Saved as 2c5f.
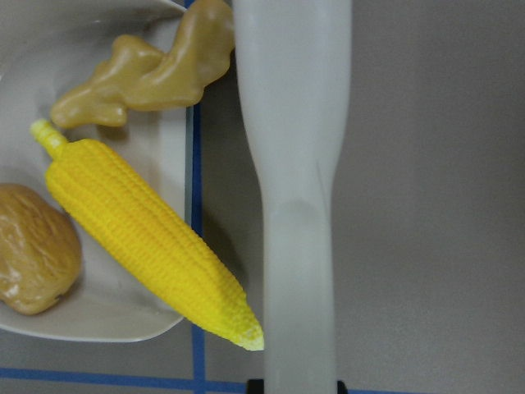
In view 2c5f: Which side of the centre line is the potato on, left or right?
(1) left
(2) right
1

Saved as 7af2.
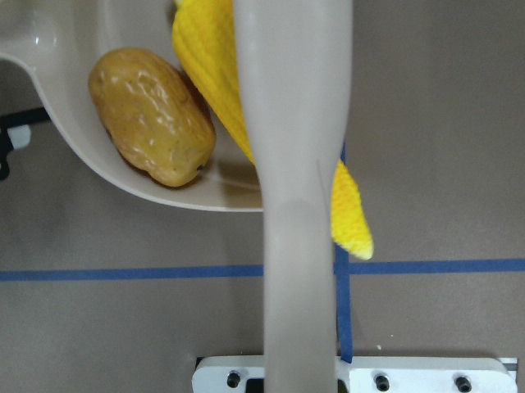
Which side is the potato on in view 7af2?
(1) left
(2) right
1

